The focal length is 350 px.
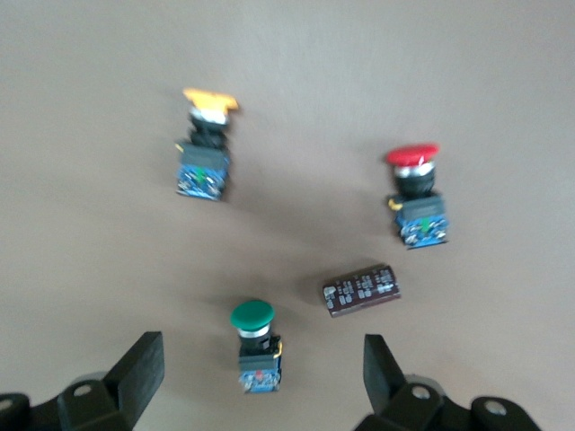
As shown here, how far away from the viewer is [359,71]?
0.27 m

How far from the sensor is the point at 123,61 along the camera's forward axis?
0.28 metres

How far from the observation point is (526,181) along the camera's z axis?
0.941ft

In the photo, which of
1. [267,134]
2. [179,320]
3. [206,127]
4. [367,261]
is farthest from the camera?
[179,320]

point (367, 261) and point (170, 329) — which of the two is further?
point (170, 329)

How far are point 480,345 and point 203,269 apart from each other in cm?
26.8

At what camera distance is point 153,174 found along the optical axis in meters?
0.30

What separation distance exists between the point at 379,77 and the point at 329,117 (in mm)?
49

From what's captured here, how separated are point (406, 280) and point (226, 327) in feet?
0.57

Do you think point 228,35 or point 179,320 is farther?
point 179,320

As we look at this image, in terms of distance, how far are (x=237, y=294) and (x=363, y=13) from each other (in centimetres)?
25.7

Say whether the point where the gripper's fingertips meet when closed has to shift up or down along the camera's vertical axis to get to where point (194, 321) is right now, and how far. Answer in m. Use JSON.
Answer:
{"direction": "down", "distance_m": 0.040}

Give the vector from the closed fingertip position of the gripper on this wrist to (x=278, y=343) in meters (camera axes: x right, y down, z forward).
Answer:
(0.000, 0.056, 0.153)

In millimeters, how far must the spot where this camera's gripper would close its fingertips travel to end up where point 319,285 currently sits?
157

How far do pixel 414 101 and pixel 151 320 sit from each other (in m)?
0.31

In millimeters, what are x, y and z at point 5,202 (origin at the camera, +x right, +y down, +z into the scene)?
(-256, -13, 311)

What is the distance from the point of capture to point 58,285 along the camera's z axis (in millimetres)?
328

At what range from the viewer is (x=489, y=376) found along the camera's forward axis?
33.1cm

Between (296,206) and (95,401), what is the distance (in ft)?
0.71

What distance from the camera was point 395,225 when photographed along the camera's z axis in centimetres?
29.9

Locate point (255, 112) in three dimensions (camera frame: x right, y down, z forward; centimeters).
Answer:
(-2.8, -8.5, 28.3)

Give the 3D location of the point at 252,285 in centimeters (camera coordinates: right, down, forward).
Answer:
(-3.4, 6.3, 31.9)

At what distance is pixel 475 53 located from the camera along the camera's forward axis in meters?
0.27

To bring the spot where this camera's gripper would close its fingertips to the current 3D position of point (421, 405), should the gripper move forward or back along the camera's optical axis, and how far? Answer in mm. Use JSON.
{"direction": "back", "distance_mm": 64}

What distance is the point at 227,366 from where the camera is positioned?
0.34m

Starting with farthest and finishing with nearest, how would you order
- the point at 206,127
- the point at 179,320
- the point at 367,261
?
the point at 179,320 → the point at 367,261 → the point at 206,127

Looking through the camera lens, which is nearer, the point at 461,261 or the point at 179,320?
the point at 461,261
